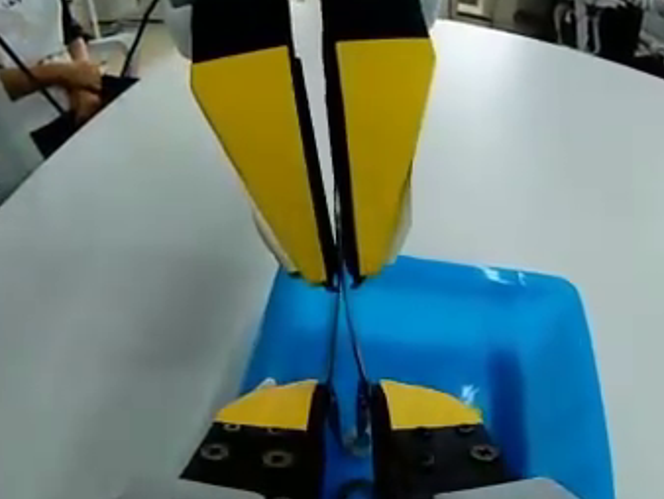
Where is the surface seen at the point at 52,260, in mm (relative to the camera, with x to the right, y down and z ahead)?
(-172, 12, 214)

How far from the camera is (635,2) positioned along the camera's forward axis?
131.1 centimetres

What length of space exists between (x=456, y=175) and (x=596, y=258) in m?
0.118

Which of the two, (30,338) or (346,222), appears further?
(30,338)

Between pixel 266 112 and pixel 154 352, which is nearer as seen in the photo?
pixel 266 112

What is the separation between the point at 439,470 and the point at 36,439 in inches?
7.01

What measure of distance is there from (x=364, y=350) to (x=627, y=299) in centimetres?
17.0

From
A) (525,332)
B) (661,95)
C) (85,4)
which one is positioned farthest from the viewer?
(85,4)

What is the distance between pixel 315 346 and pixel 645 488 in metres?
0.179

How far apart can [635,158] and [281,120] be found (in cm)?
40.7

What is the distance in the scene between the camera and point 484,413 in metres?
0.167

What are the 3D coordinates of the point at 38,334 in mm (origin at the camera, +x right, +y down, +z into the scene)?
(-157, 51, 179)

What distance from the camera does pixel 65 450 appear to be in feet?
0.464

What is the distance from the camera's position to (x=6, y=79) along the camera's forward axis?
0.598 m

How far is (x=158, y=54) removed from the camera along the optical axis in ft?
7.733

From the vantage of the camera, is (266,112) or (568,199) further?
(568,199)

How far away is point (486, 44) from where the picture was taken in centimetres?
52.1

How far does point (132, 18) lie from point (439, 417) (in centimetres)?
398.0

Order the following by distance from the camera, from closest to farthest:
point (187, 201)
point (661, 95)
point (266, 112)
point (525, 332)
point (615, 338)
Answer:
point (266, 112), point (525, 332), point (615, 338), point (187, 201), point (661, 95)

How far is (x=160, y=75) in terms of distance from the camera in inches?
15.49

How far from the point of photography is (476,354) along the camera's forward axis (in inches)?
7.28

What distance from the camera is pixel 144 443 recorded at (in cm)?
15.2

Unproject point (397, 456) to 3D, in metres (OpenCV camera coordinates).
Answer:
(0.013, 0.042, 0.076)
